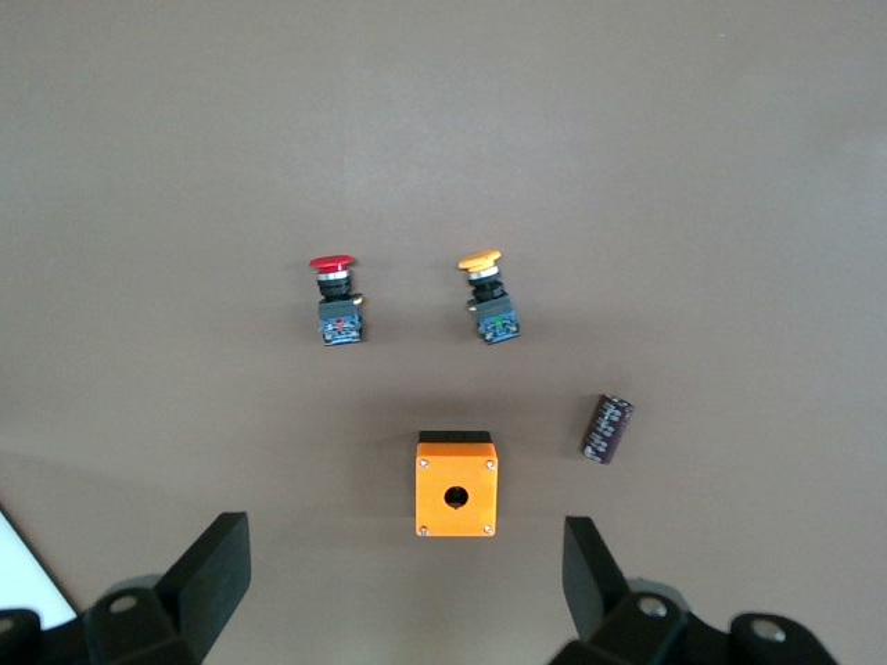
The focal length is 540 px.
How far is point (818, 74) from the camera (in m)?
0.471
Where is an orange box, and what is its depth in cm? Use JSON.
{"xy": [458, 463], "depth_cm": 47.4}
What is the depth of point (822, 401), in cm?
53.4
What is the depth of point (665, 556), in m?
0.567
